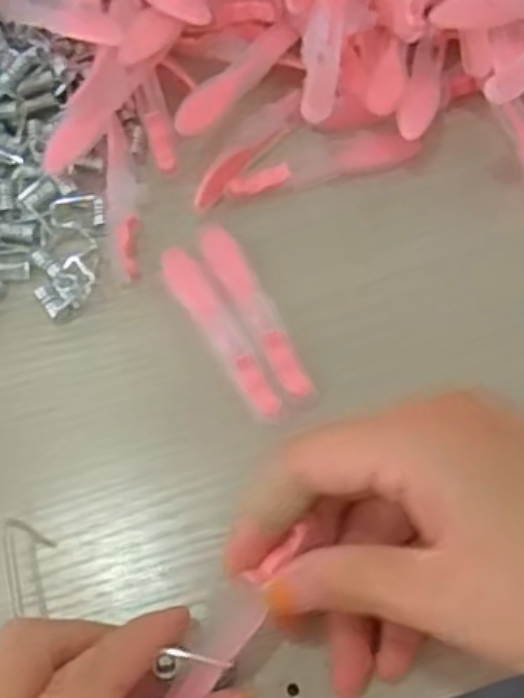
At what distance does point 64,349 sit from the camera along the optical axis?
12.45 inches

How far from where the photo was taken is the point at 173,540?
284mm

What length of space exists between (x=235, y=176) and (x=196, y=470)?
0.378 ft

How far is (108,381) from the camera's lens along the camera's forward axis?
310 millimetres

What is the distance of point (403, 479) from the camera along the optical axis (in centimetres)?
22.8

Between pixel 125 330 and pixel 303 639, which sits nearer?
pixel 303 639

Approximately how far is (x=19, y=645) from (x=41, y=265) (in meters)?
0.143

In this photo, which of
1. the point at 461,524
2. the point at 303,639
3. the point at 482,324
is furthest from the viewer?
the point at 482,324

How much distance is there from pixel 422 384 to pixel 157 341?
0.094m

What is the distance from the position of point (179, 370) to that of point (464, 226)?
0.120 m

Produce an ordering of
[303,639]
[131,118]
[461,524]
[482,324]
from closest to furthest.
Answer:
[461,524] < [303,639] < [482,324] < [131,118]

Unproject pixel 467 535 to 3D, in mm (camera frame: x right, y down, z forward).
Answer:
(52, 47, 223)

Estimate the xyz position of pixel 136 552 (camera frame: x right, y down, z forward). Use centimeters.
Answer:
(-4.0, 6.5, 28.2)

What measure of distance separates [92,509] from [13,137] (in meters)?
0.153

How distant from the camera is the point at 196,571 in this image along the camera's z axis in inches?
10.98

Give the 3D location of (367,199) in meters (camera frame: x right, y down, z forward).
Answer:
(0.041, -0.057, 0.336)

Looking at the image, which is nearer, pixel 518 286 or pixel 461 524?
pixel 461 524

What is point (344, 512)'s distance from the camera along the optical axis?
10.47 inches

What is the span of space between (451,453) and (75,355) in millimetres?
148

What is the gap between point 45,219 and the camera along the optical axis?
33.1cm

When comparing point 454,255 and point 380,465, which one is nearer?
point 380,465

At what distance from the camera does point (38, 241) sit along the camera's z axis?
32.6 centimetres

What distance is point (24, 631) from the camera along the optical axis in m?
0.234
